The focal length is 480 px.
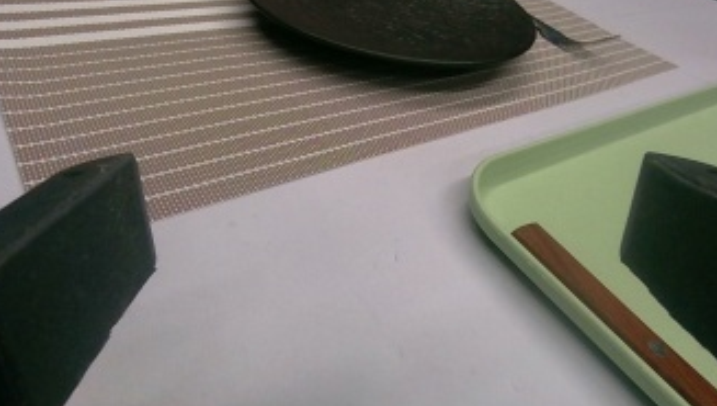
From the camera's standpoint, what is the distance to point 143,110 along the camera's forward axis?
22.7 cm

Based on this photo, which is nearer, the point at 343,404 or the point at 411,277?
the point at 343,404

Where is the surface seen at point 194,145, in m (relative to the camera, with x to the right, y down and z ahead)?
(-0.074, -0.026, 0.214)

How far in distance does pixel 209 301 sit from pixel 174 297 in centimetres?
1.1

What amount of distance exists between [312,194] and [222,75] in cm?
10.5

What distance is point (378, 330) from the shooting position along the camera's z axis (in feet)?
0.52

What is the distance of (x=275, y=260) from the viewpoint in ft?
0.57

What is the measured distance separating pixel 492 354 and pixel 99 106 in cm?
20.3

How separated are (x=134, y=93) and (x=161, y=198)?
80mm

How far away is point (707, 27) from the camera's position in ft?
1.65

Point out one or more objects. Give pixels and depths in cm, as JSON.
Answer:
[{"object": "dark plate", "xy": [387, 3], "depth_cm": 36.4}, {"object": "striped mat", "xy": [229, 102], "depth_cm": 24.4}, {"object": "green tray", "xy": [514, 172], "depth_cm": 22.8}]

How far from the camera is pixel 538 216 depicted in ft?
0.70

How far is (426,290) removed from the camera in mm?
174

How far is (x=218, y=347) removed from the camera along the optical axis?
0.475ft

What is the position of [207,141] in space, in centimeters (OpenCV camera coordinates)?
(-6.9, -2.8, 21.8)

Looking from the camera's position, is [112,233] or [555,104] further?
[555,104]

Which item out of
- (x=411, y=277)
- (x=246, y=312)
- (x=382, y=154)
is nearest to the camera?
(x=246, y=312)

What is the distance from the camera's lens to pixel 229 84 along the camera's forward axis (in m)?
0.26
